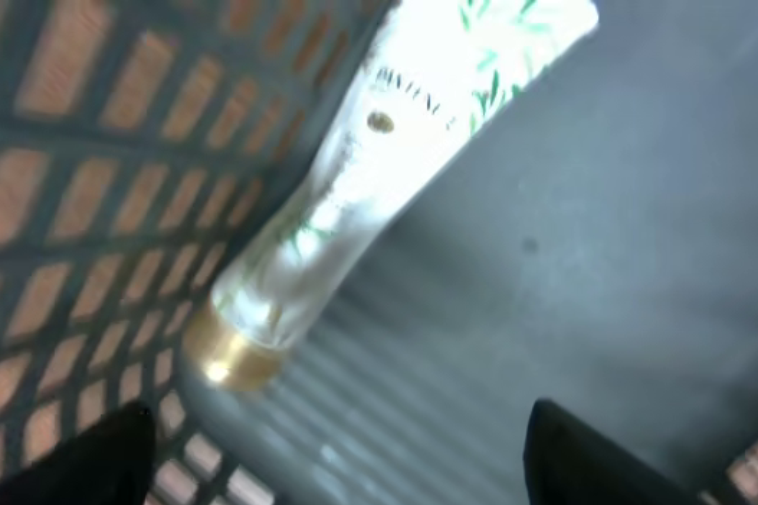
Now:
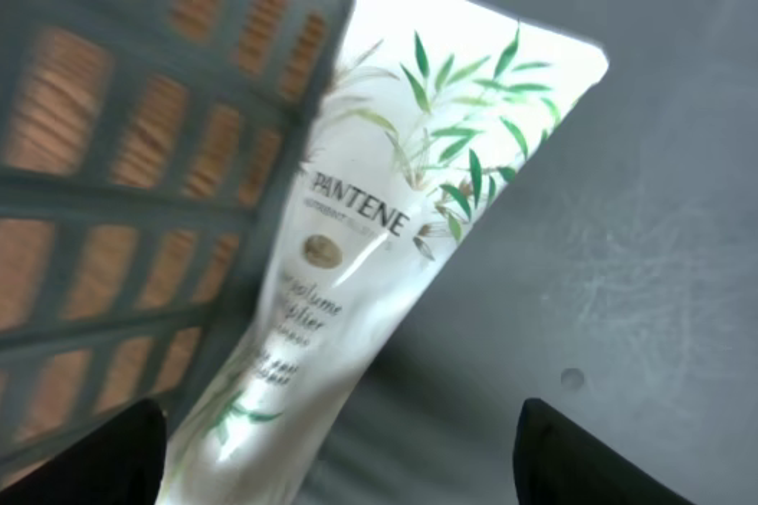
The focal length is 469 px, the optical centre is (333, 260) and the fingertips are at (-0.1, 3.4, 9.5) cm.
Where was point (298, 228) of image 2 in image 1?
[363, 104]
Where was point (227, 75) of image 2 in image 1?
out of view
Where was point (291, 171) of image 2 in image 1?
[357, 64]
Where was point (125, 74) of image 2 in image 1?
out of view
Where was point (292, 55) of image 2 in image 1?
out of view
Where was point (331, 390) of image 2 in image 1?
[369, 228]
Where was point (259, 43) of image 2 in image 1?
out of view
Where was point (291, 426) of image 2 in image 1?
[336, 250]
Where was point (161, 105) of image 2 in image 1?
out of view
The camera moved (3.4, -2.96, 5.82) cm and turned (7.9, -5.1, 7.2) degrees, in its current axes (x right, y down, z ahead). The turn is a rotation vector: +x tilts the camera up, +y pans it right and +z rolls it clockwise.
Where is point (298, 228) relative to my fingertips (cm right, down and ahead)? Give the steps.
Same point in image 1: (363, 104)
Lens distortion: small
Without the rotation = (363, 104) rotated by (-7.9, 5.1, -7.2) degrees = (388, 167)
Shift in x = 388 - 298 = 90 px
Pixels from centre = 388 - 333 = 55 px
Depth = (focal length × move right - pixels from centre × move ahead) / shift = (469 × 3.4 - 55 × 5.82) / 90 = (1594.6 - 320.1) / 90 = 1274.5 / 90 = 14.2 cm
Right of the camera = (x - centre x) × depth / focal length = (298 - 333) × 14.2 / 469 = -1.1 cm
Down from the camera = (y - centre y) × depth / focal length = (228 - 260) × 14.2 / 469 = -1.0 cm
Offset = (right, down, depth) - fingertips = (-1.1, -1.0, 14.2) - (-0.1, 3.4, 9.5) = (-1.0, -4.4, 4.7) cm
Is that point where the fingertips would close? no
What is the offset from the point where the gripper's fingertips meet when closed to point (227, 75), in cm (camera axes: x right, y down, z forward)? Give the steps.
Same point in image 1: out of view, so can't triangulate
Depth ≈ 12.1 cm
Right of the camera = (x - centre x) × depth / focal length = (227 - 333) × 12.1 / 469 = -2.7 cm
Down from the camera = (y - centre y) × depth / focal length = (75 - 260) × 12.1 / 469 = -4.8 cm
Offset = (right, down, depth) - fingertips = (-2.7, -4.8, 12.1) - (-0.1, 3.4, 9.5) = (-2.6, -8.2, 2.6) cm
Is that point where the fingertips would close? no
